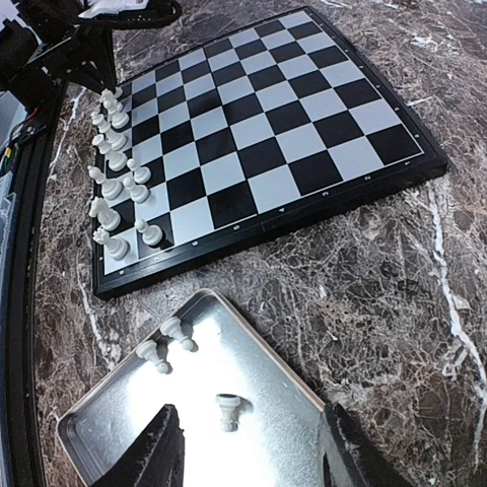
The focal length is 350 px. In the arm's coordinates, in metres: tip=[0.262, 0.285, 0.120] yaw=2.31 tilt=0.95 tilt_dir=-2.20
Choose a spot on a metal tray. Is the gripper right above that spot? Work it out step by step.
Metal tray: at (271, 450)
Where the gripper would land: (300, 414)
Gap right in the picture ~ -0.017 m
Gap up in the picture ~ -0.022 m
Picture right, in the arm's axes = (cos(yaw), sin(yaw)) = (cos(2.31), sin(2.31)) = (-0.674, 0.739)
Picture up, in the arm's axes = (-sin(yaw), cos(yaw)) = (-0.739, -0.674)
Move = gap right * picture right + gap up * picture up = -0.017 * (-0.674, 0.739) + (-0.022) * (-0.739, -0.674) = (0.028, 0.002) m
New position = tip + move = (0.262, 0.285) + (0.028, 0.002) = (0.290, 0.287) m
Distance to move = sqrt(0.028**2 + 0.002**2) = 0.028 m
Lined up (within 0.02 m)? 0.028 >= 0.02, so no
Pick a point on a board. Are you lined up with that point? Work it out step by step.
Board: at (266, 131)
Where the gripper would land: (300, 414)
Gap right in the picture ~ -0.012 m
Gap up in the picture ~ 0.208 m
Picture right, in the arm's axes = (cos(yaw), sin(yaw)) = (cos(2.31), sin(2.31)) = (-0.674, 0.739)
Picture up, in the arm's axes = (-sin(yaw), cos(yaw)) = (-0.739, -0.674)
Move = gap right * picture right + gap up * picture up = -0.012 * (-0.674, 0.739) + 0.208 * (-0.739, -0.674) = (-0.146, -0.149) m
New position = tip + move = (0.262, 0.285) + (-0.146, -0.149) = (0.116, 0.136) m
Distance to move = sqrt((-0.146)**2 + (-0.149)**2) = 0.209 m
Lined up (within 0.02 m)? 0.209 >= 0.02, so no
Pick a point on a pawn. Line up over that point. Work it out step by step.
Pawn: at (138, 192)
Where the gripper would land: (300, 414)
Gap right in the picture ~ -0.120 m
Gap up in the picture ~ 0.167 m
Picture right, in the arm's axes = (cos(yaw), sin(yaw)) = (cos(2.31), sin(2.31)) = (-0.674, 0.739)
Picture up, in the arm's axes = (-sin(yaw), cos(yaw)) = (-0.739, -0.674)
Move = gap right * picture right + gap up * picture up = -0.120 * (-0.674, 0.739) + 0.167 * (-0.739, -0.674) = (-0.043, -0.201) m
New position = tip + move = (0.262, 0.285) + (-0.043, -0.201) = (0.219, 0.084) m
Distance to move = sqrt((-0.043)**2 + (-0.201)**2) = 0.206 m
Lined up before the move (within 0.02 m)? 0.206 >= 0.02, so no
